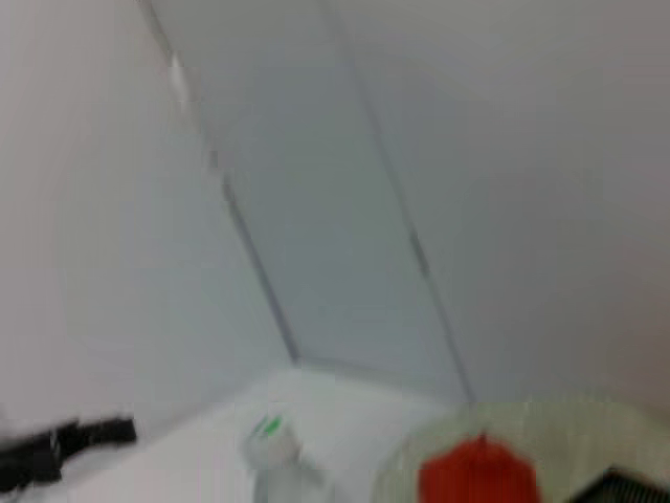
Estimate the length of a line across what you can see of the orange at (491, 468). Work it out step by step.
Actual size ≈ 8.2 cm
Opposite edges: (421, 468), (532, 468)
Size in the image = 532 - 421 = 111 px
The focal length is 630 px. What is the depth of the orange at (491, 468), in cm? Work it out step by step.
Distance = focal length × actual size / size in the image = 630 × 8.2 / 111 = 46.5 cm
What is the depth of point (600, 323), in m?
0.508
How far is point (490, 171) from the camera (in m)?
0.530
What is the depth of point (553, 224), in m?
0.503
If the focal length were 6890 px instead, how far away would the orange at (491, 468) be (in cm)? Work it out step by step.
Distance = focal length × actual size / size in the image = 6890 × 8.2 / 111 = 509.0 cm
